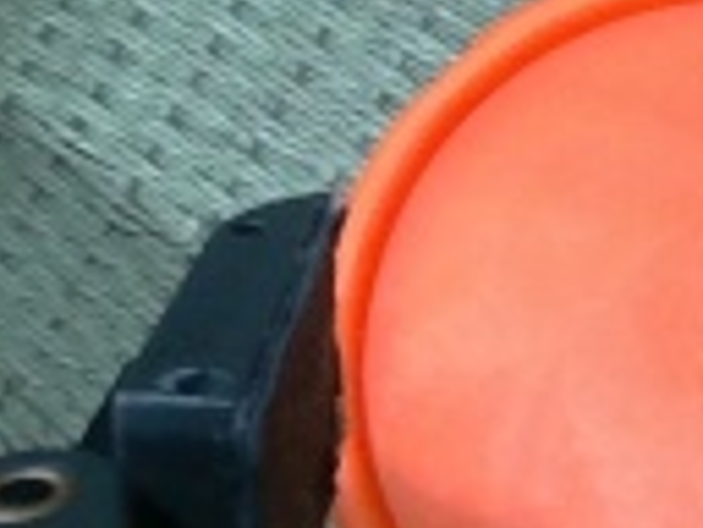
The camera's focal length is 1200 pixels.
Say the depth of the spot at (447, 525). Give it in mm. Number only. 223
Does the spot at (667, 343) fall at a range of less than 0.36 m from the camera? yes
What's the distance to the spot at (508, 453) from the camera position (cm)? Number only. 22.1
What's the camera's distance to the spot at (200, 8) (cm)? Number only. 30.9
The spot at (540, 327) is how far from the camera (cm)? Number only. 22.3
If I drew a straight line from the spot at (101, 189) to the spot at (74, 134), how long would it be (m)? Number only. 0.019
